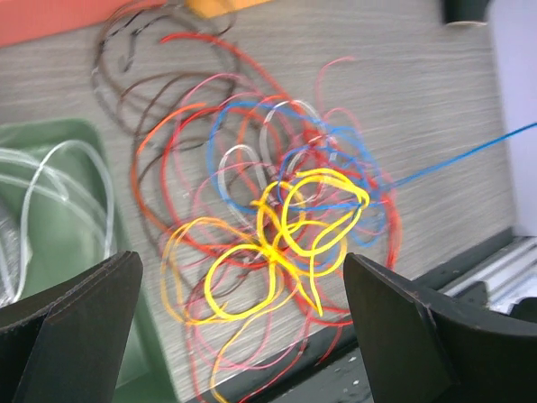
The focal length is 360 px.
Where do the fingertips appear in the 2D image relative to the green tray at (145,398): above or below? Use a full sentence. In the 2D image, the fingertips are above the green tray at (145,398).
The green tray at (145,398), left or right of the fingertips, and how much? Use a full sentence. To line the gripper up with the green tray, it needs to move 7.0 cm left.
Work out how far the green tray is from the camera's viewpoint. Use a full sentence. From the lens, the green tray is about 24.6 cm away.
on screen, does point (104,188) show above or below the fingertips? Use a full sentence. Point (104,188) appears above the fingertips in the image.
